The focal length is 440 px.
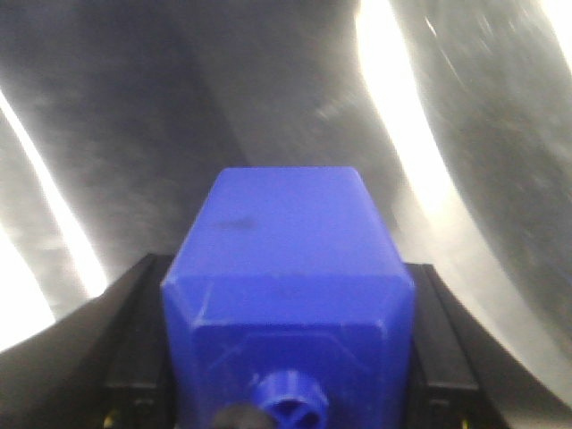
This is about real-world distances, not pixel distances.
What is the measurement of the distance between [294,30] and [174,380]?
231 mm

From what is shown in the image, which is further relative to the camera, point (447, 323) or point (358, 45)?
point (358, 45)

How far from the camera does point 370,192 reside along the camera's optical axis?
289mm

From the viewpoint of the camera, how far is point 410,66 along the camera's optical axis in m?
0.278

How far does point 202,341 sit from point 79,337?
0.067 feet

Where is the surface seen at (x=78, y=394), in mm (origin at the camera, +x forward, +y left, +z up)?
(63, 28, -28)

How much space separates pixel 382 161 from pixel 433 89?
0.184 ft

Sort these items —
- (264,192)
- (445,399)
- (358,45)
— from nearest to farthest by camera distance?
(445,399) < (264,192) < (358,45)

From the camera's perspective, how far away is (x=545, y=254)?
28.5 centimetres

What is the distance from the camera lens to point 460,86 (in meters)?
0.290

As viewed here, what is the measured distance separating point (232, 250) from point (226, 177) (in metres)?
0.043

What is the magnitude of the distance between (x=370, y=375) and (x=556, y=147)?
0.303 m

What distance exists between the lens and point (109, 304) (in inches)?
3.39

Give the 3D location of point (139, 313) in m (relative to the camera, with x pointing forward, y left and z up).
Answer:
(0.090, 0.027, -0.024)

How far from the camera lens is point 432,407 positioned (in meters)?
0.070

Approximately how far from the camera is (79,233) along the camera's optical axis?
10.61 inches

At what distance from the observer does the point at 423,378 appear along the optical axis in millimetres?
72

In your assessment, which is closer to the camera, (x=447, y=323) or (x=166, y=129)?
(x=447, y=323)

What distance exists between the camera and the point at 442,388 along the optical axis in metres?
0.070

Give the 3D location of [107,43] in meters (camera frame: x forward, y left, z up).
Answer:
(0.299, 0.111, 0.102)

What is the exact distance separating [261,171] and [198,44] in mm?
175

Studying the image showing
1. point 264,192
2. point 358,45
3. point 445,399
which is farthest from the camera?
point 358,45

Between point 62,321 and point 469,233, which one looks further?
point 469,233
